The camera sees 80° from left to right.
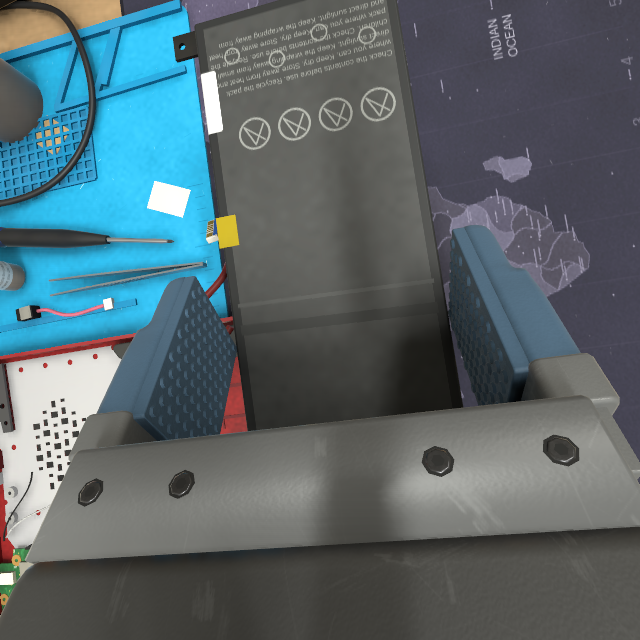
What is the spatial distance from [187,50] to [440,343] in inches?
6.08

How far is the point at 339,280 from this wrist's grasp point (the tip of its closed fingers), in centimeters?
1.3

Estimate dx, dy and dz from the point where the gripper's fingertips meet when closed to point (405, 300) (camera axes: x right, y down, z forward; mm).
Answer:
(28, 1, 6)

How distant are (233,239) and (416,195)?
7.1cm

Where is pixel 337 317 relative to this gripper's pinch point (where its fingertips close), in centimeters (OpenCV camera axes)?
(0.3, 0.7, 1.0)

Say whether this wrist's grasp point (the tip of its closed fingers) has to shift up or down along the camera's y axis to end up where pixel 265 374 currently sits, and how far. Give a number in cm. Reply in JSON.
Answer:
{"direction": "down", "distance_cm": 2.9}

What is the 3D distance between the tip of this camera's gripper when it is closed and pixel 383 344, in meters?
0.027

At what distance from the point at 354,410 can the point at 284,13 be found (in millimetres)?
154

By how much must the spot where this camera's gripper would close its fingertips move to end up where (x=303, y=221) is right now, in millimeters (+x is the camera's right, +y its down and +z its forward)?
(-9, -29, 14)

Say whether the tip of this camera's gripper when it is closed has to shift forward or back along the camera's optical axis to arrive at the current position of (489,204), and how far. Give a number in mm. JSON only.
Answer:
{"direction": "forward", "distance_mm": 84}

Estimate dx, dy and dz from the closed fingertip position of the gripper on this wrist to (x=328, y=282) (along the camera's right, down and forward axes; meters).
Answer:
(0.000, -0.006, 0.011)

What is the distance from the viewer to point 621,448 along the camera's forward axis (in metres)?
0.062

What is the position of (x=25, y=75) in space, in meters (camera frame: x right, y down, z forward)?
(-0.204, -0.169, 0.265)

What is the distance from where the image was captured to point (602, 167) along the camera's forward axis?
0.206 metres

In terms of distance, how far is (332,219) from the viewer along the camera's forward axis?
0.469 feet

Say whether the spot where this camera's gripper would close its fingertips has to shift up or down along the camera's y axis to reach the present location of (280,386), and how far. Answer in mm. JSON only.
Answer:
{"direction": "down", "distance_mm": 33}

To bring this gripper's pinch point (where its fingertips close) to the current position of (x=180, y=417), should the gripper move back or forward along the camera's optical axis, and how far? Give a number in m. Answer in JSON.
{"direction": "back", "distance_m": 0.029}

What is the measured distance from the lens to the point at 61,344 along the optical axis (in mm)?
254

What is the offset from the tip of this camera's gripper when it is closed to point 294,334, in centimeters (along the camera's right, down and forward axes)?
(-1.3, 1.3, 1.3)

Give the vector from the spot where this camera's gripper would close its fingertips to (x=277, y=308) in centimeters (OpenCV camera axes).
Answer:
(-1.9, 0.4, 1.4)
